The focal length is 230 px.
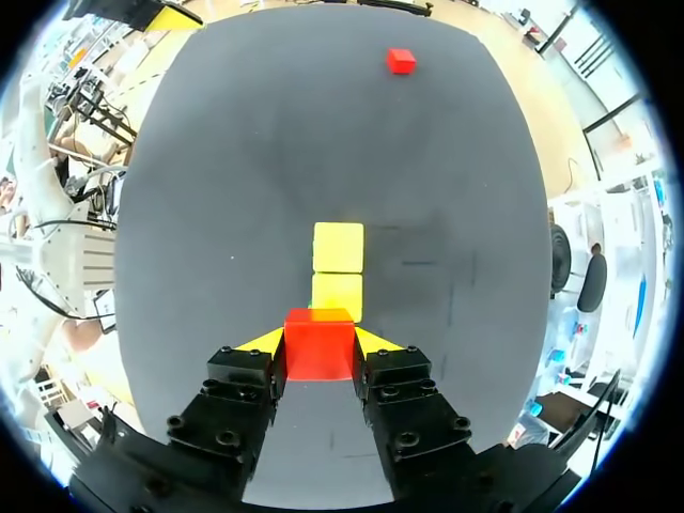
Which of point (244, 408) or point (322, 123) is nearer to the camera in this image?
point (244, 408)

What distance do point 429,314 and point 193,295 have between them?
10.35 inches

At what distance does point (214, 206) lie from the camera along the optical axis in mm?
231

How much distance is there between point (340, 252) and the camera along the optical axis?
13.6 cm

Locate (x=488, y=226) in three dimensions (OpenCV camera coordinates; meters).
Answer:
(0.195, -0.028, 0.222)

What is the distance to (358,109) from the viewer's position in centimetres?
23.5

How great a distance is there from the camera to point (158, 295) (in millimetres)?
225

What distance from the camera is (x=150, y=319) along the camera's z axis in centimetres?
22.3

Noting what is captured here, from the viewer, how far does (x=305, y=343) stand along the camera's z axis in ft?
0.311

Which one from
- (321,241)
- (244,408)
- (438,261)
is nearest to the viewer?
(244,408)

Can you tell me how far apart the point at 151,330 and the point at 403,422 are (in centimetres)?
31.9

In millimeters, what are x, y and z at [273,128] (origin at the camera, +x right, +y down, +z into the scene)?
(-65, -143, 236)

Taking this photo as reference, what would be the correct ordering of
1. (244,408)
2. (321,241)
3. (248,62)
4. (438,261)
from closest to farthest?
(244,408)
(321,241)
(438,261)
(248,62)

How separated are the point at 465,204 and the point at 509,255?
0.304 feet

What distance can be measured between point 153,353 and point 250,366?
28.6 cm

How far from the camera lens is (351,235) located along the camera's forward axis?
0.448ft

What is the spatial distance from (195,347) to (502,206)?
1.384 feet

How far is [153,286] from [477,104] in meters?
0.525

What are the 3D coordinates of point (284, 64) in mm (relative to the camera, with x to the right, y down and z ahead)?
(-63, -269, 244)

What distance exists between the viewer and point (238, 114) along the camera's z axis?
239 mm

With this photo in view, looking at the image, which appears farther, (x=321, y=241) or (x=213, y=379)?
(x=321, y=241)

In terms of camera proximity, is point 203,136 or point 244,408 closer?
point 244,408

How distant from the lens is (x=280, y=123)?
236 mm
